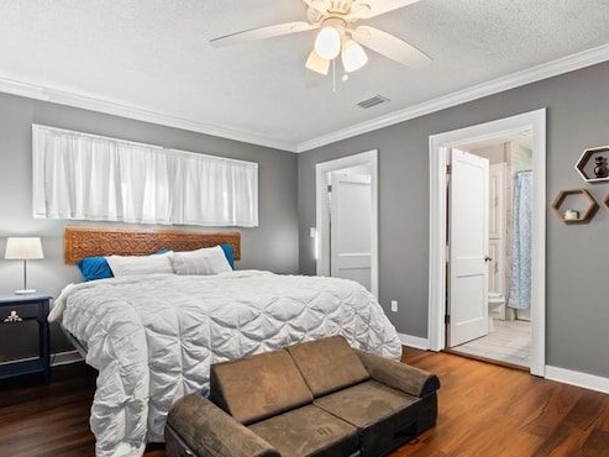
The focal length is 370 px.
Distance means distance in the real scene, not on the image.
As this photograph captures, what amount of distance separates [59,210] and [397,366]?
3368 millimetres

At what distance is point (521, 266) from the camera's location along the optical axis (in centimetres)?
526

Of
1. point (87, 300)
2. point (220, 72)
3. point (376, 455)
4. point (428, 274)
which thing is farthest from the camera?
point (428, 274)

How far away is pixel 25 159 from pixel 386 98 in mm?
3493

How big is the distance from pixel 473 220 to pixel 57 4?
13.7ft

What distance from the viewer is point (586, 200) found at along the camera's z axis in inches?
113

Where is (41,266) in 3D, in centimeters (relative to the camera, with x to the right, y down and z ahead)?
(-246, 36, 352)

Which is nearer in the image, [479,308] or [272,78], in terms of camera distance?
[272,78]

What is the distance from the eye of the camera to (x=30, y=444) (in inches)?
84.8

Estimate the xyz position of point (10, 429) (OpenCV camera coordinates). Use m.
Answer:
(-1.83, 1.25, 2.33)

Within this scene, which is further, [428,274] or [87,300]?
[428,274]

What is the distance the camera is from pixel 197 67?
3123 mm

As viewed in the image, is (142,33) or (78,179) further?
(78,179)

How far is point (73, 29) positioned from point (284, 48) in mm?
1442

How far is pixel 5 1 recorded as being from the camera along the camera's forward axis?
2.30m

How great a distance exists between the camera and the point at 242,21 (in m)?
2.49

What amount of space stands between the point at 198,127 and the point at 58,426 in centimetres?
336

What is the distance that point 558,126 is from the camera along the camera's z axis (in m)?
3.05

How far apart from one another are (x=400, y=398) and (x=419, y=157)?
8.88 feet

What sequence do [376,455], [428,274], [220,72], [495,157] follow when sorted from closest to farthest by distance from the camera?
[376,455], [220,72], [428,274], [495,157]

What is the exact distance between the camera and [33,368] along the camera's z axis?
3130 mm

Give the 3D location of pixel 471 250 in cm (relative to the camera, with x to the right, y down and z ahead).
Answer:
(193, 25, 424)

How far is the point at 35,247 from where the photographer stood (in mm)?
3153
